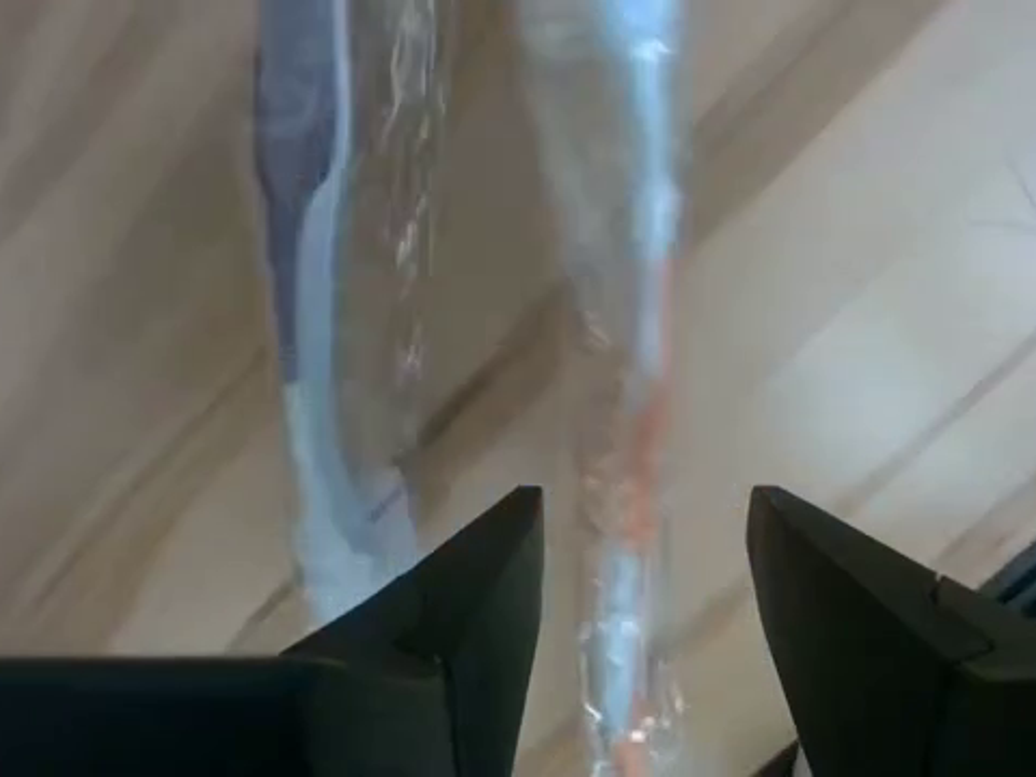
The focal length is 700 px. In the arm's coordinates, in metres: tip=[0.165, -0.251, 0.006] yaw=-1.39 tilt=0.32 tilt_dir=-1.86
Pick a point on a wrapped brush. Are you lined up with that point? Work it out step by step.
Wrapped brush: at (611, 370)
Where the gripper would land: (620, 454)
Error right in the image ≈ -0.002 m
Error up in the image ≈ 0.017 m
Image right, in the arm's axes = (cos(yaw), sin(yaw)) = (cos(-1.39), sin(-1.39)) = (0.180, -0.984)
Image up, in the arm's axes = (-sin(yaw), cos(yaw)) = (0.984, 0.180)
Move = error right × image right + error up × image up = -0.002 × (0.180, -0.984) + 0.017 × (0.984, 0.180) = (0.016, 0.005) m
Target = tip + move = (0.165, -0.251) + (0.016, 0.005) = (0.181, -0.246) m
Length of the move = √(0.016² + 0.005²) = 0.017 m
Lined up (within 0.02 m)? 0.017 < 0.02, so yes
